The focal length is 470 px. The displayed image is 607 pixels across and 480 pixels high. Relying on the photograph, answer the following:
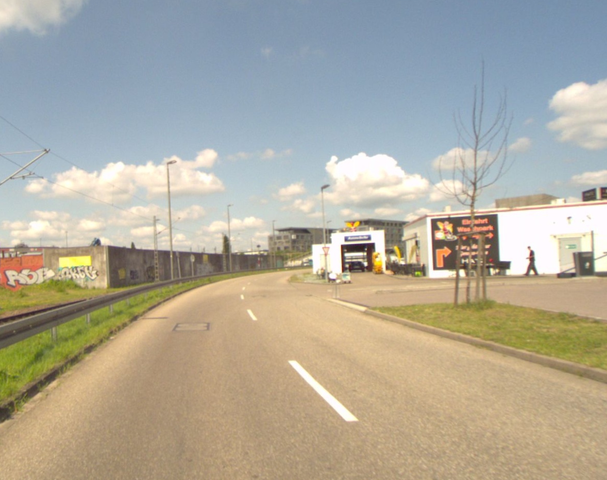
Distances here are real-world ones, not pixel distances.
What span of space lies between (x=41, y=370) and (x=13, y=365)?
735 mm

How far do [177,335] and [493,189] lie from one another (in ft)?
27.9

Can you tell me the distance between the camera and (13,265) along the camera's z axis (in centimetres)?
3855

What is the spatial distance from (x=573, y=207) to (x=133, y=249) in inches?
1434

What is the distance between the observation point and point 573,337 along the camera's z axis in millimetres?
10632

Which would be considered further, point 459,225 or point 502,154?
point 459,225

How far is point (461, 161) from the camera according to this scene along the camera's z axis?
1376cm

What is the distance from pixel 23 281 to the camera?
3849cm

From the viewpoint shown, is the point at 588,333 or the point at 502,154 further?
the point at 502,154

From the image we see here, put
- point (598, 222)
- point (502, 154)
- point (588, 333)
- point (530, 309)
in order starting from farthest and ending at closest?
point (598, 222) > point (530, 309) > point (502, 154) > point (588, 333)

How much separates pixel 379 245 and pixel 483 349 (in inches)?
1806

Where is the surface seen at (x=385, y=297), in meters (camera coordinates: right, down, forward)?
(3.26, 2.63, 22.58)

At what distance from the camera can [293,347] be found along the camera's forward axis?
33.0ft

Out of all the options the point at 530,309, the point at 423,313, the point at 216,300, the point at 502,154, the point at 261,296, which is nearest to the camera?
the point at 502,154

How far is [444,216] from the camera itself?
36112 mm

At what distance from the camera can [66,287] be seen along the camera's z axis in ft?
110

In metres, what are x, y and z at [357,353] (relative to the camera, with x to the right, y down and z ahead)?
(0.90, 2.19, 9.48)

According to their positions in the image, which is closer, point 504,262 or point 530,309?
point 530,309

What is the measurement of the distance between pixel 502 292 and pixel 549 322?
981 centimetres

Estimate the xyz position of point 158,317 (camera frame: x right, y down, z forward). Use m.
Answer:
(-4.84, 2.56, 14.80)

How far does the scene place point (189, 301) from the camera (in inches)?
919

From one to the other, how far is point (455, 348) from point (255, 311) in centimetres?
865

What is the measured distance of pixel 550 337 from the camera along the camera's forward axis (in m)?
10.6
